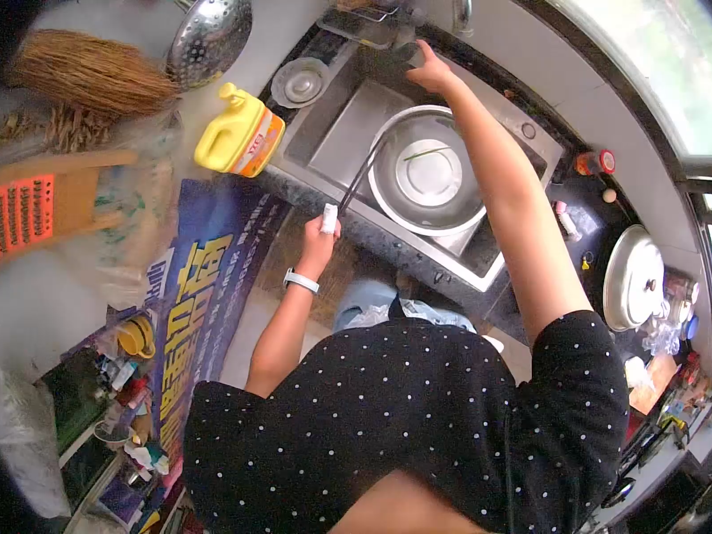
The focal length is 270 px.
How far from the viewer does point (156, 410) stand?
666mm

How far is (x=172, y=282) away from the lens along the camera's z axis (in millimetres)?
580

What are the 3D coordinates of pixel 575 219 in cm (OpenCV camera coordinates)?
(57.8, -12.7, 54.2)

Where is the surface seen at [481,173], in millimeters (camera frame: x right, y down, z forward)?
(152, -115, 296)

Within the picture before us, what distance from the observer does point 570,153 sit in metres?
0.498

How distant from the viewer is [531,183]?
0.240 metres

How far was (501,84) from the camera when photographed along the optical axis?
47.5 cm

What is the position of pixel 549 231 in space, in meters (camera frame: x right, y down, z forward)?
(0.189, -0.035, 0.218)

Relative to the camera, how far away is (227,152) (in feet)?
1.283

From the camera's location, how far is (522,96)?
0.468 meters

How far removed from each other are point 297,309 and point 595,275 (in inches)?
31.05

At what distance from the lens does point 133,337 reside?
0.490 meters

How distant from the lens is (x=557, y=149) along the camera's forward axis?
19.83 inches

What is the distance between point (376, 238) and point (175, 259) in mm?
482
